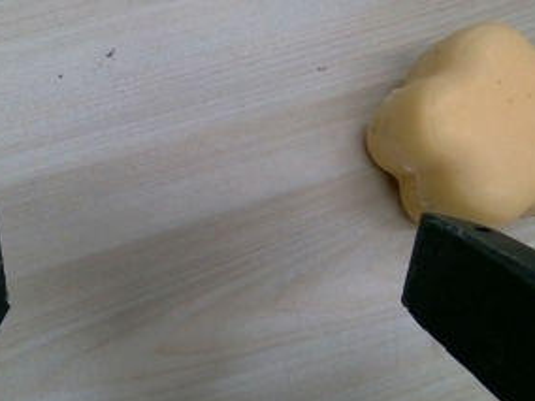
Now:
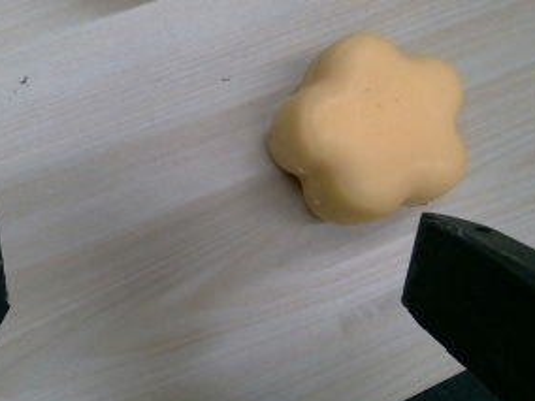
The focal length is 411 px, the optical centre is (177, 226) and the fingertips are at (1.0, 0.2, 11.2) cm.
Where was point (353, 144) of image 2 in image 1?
[479, 141]
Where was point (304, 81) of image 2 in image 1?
[413, 74]
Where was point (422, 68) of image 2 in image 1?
out of view
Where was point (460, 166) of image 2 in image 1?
out of view
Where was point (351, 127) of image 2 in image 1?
[477, 121]
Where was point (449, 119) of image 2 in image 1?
out of view
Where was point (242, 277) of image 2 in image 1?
[327, 281]
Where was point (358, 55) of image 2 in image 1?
[488, 45]
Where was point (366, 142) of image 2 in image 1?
[493, 139]
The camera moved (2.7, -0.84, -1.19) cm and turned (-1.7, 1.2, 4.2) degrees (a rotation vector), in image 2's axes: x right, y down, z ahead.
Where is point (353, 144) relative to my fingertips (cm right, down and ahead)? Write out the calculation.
Match in image 1: (479, 141)
Lens distortion: small
With the camera's turn undone = (479, 141) rotated by (1.7, -1.2, -4.2) degrees = (461, 108)
Shift in x = 461 - 353 = 108 px
Pixels from centre = 461 - 177 = 284 px
Depth = (focal length * move right - pixels from centre * move ahead) / shift = (411 * 2.7 - 284 * (-1.19)) / 108 = (1109.7 - (-337.96)) / 108 = 1447.66 / 108 = 13.4 cm
Right of the camera = (x - centre x) * depth / focal length = (353 - 177) * 13.4 / 411 = 5.7 cm
Down from the camera = (y - centre y) * depth / focal length = (144 - 226) * 13.4 / 411 = -2.7 cm
From the fingertips = (right, down, depth) - fingertips = (5.7, -2.7, 13.4) - (1.0, 0.2, 11.2) = (4.7, -2.9, 2.2) cm
Between the fingers? no
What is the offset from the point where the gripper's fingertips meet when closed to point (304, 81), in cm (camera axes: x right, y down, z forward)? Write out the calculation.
Match in image 1: (413, 74)
Lens distortion: small
With the camera's turn undone = (413, 74) rotated by (1.7, -1.2, -4.2) degrees = (392, 45)
Shift in x = 392 - 304 = 88 px
Pixels from centre = 392 - 177 = 215 px
Depth = (focal length * move right - pixels from centre * move ahead) / shift = (411 * 2.7 - 215 * (-1.19)) / 88 = (1109.7 - (-255.85)) / 88 = 1365.55 / 88 = 15.5 cm
Right of the camera = (x - centre x) * depth / focal length = (304 - 177) * 15.5 / 411 = 4.8 cm
Down from the camera = (y - centre y) * depth / focal length = (81 - 226) * 15.5 / 411 = -5.5 cm
From the fingertips = (right, down, depth) - fingertips = (4.8, -5.5, 15.5) - (1.0, 0.2, 11.2) = (3.8, -5.7, 4.3) cm
Between the fingers? no
